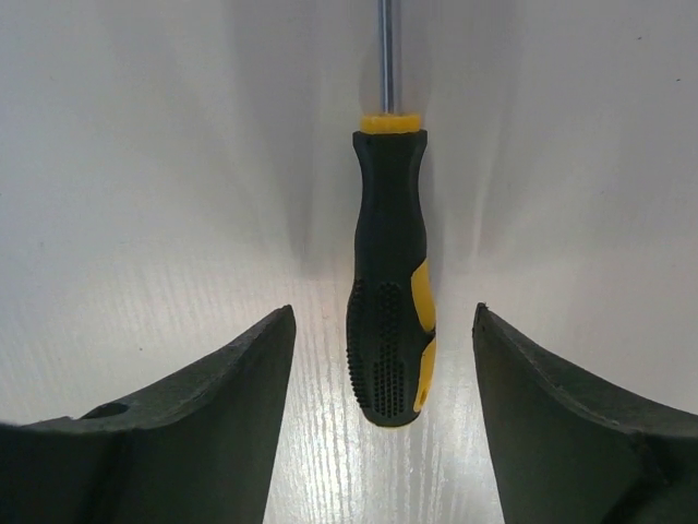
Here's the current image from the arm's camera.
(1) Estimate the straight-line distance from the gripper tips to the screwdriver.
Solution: 1.1 cm.
